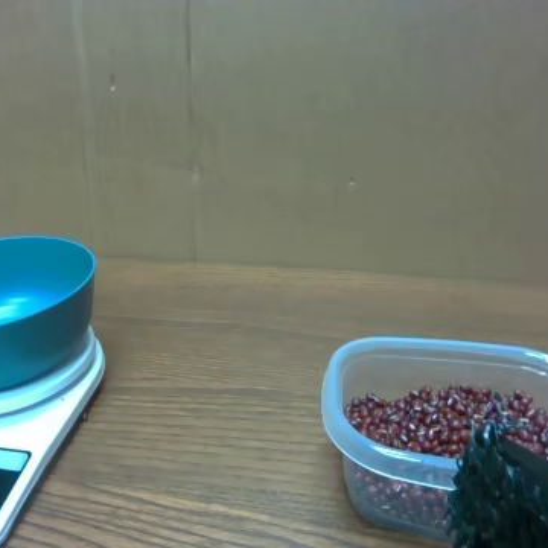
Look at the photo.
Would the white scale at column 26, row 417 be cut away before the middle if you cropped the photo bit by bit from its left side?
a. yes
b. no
a. yes
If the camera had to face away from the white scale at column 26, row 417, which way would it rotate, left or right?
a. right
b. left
a. right
